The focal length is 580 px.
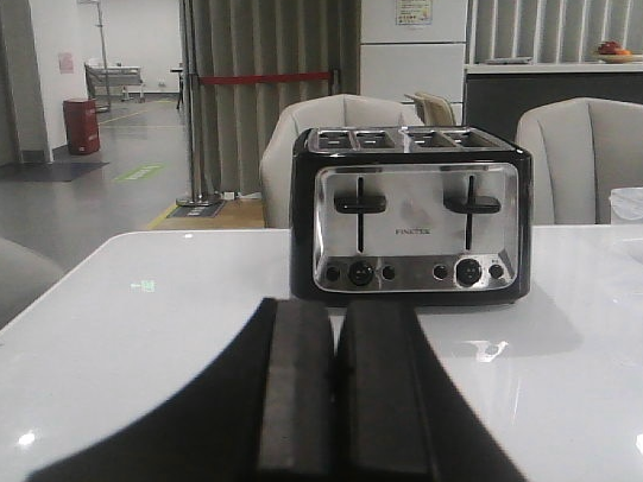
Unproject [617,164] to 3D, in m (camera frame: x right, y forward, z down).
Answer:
(0.691, 1.343, -0.179)

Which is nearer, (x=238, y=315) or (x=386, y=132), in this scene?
(x=238, y=315)

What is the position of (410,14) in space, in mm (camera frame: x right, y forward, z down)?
(454, 2910, -1153)

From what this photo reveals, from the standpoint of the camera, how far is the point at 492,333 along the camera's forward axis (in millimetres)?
574

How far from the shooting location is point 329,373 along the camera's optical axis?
9.4 centimetres

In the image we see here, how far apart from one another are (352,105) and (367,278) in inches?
37.99

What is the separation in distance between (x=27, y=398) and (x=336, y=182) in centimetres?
32.9

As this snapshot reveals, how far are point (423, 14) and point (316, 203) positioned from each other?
261.6 centimetres

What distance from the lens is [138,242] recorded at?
871 mm

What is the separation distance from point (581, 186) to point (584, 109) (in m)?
0.185

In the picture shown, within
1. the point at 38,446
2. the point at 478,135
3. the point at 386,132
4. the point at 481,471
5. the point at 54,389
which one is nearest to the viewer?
the point at 481,471

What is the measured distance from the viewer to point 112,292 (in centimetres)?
69.5

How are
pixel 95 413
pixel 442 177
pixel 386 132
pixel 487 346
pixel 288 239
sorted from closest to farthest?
1. pixel 95 413
2. pixel 487 346
3. pixel 442 177
4. pixel 386 132
5. pixel 288 239

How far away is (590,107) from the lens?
136.5 cm

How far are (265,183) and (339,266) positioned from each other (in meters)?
0.799

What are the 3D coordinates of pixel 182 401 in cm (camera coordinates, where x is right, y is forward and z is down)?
(-1.9, 8.1, 2.2)

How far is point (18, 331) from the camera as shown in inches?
23.89

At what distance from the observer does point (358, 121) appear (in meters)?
1.483

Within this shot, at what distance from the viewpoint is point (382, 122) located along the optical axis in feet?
4.861

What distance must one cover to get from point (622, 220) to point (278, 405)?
866 millimetres

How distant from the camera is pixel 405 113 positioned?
1.497 meters

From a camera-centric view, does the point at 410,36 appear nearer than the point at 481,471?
No

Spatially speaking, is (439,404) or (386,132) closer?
(439,404)
